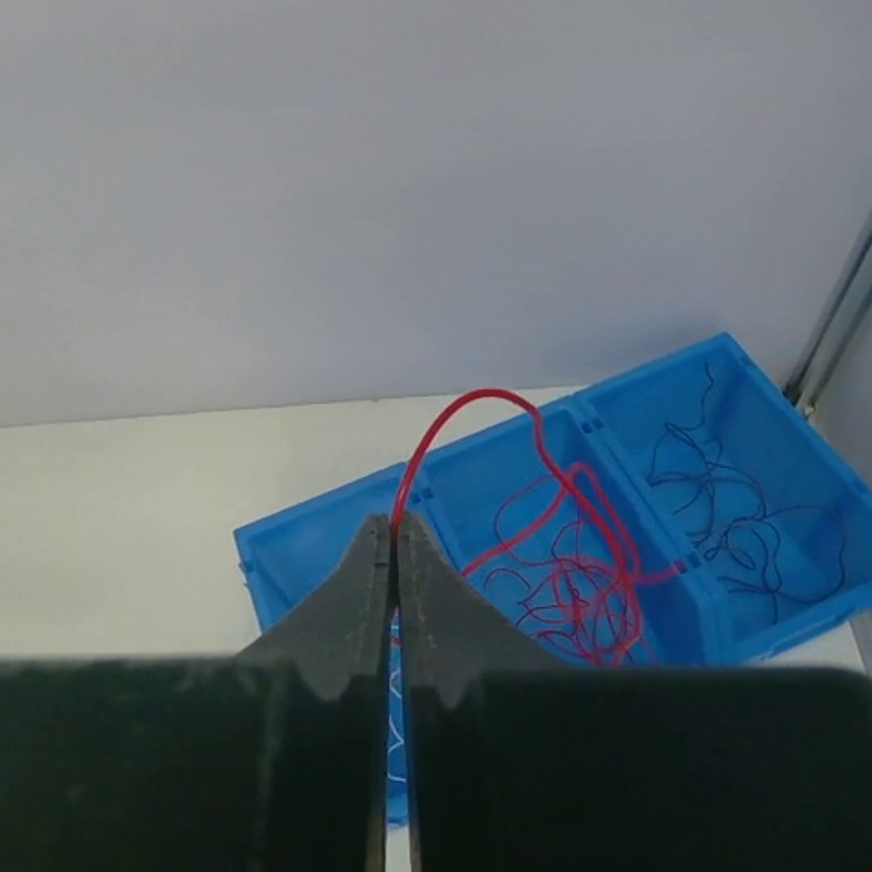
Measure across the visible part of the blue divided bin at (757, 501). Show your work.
True span ≈ 24.7 cm
Edges: (675, 352), (831, 628)
Span in pixels = √((831 - 675)² + (628 - 352)²) = 317 px
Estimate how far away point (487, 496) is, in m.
0.659
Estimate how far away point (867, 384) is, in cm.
62.7
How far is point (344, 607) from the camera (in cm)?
9.4
